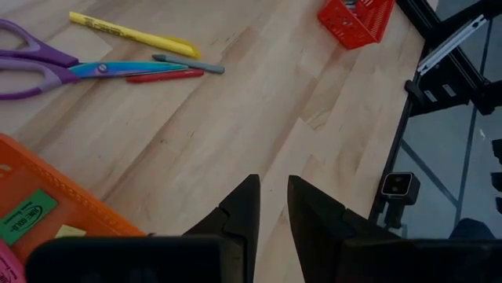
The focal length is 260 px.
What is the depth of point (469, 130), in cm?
249.8
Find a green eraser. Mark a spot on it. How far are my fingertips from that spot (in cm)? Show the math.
Where the fingertips would meet: at (276, 188), depth: about 11.0 cm
Green eraser: at (28, 216), depth: about 21.0 cm
Ahead = object depth - fingertip depth = 21.0 - 11.0 = 10.0 cm
Right of the fingertips: about -19.8 cm
Down from the fingertips: about 4.2 cm
Straight-line distance = sqrt(ahead^2 + right^2 + down^2) = sqrt(10.0^2 + (-19.8)^2 + 4.2^2) = 22.6 cm
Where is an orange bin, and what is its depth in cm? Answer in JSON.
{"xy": [47, 212], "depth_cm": 21.8}
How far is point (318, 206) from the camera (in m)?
0.074
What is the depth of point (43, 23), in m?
0.249
